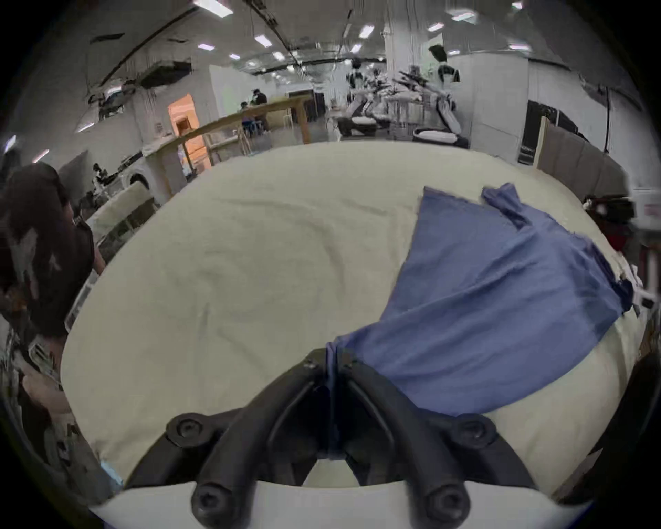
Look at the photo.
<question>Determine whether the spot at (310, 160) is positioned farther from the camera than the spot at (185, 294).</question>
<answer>Yep.</answer>
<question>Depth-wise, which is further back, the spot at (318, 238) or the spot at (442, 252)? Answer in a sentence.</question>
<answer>The spot at (318, 238) lies farther out.</answer>
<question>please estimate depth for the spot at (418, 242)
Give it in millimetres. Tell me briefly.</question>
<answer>Roughly 251 mm.</answer>
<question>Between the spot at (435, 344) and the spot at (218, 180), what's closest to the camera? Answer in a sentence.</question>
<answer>The spot at (435, 344) is closer to the camera.</answer>
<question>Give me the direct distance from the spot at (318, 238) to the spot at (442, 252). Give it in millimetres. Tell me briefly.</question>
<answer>About 176 mm, straight-line.</answer>
